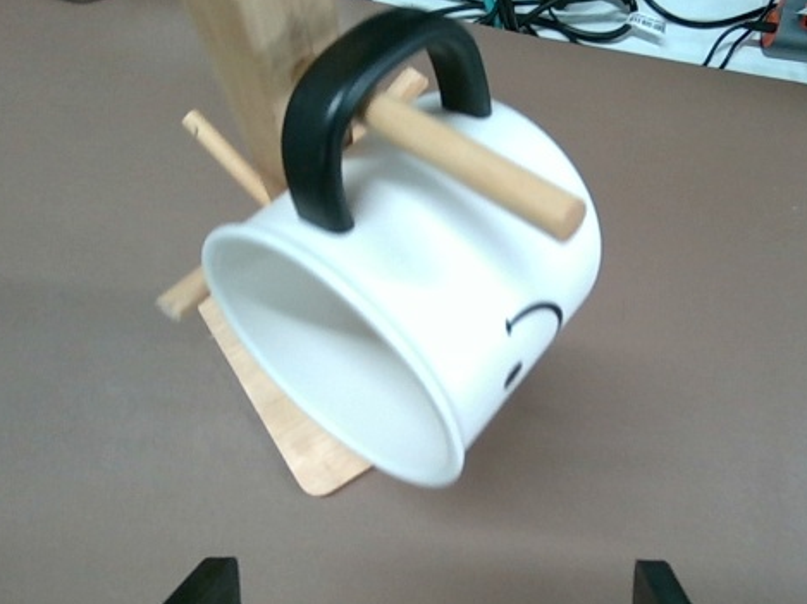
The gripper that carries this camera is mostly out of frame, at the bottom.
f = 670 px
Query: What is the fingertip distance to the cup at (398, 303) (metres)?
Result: 0.073 m
